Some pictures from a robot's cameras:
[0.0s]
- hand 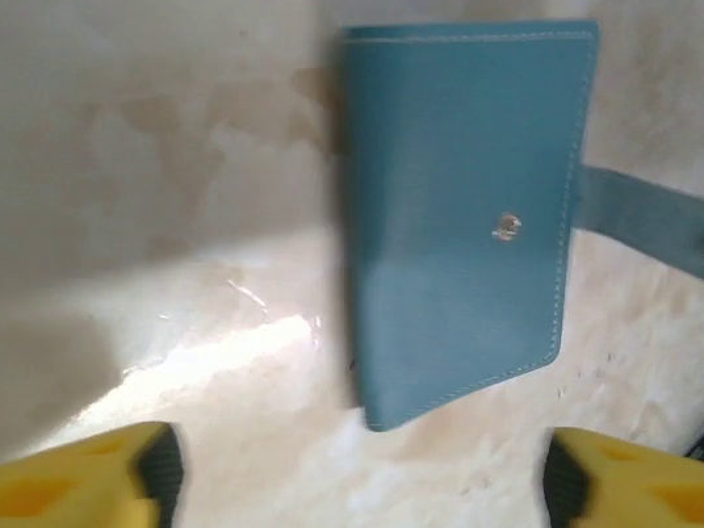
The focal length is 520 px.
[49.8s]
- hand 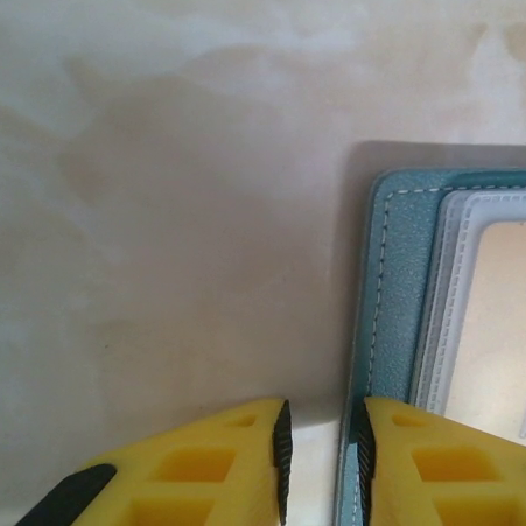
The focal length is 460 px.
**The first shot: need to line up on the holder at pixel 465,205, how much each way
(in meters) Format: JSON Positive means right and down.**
{"right_m": 0.027, "down_m": -0.026}

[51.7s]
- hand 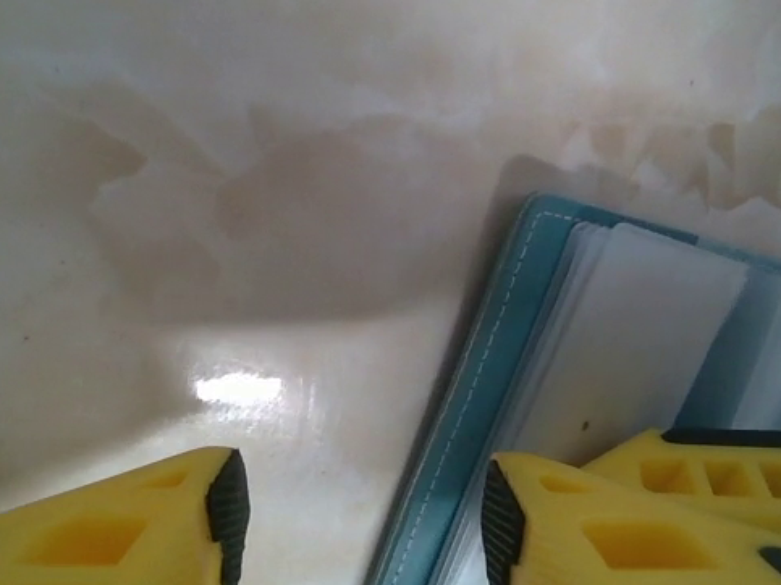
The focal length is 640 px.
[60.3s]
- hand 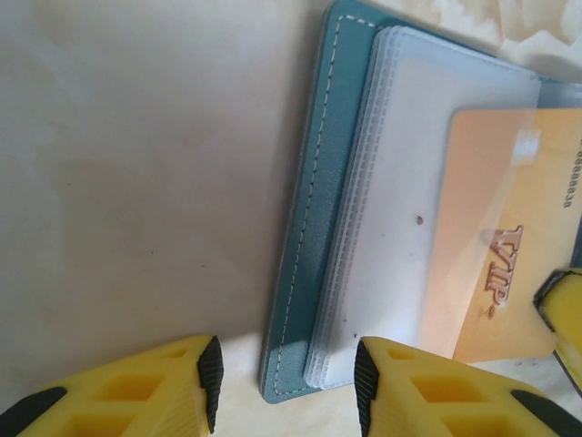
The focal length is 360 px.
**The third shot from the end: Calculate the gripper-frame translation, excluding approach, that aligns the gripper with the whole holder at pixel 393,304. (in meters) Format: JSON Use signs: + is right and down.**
{"right_m": 0.013, "down_m": -0.026}

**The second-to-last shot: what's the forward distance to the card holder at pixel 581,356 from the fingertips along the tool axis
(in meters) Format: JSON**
{"value_m": 0.038}

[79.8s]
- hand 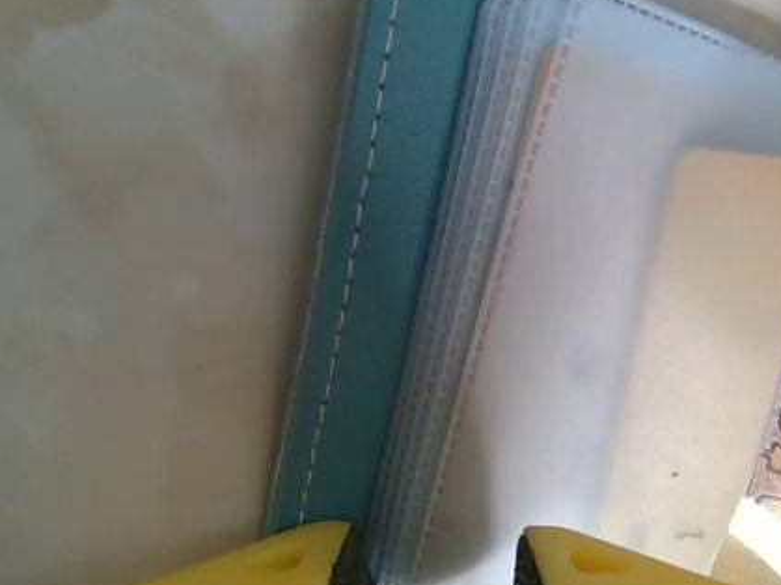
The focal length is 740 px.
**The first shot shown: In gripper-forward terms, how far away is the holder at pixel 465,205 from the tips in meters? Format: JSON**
{"value_m": 0.057}

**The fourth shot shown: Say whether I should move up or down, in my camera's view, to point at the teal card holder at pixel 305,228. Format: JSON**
{"value": "up"}

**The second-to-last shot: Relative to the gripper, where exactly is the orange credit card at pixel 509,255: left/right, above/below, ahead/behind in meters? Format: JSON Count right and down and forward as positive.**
{"right_m": 0.070, "down_m": -0.013, "forward_m": 0.028}

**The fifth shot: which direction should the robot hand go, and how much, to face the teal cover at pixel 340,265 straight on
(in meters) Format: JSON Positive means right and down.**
{"right_m": -0.011, "down_m": -0.040}

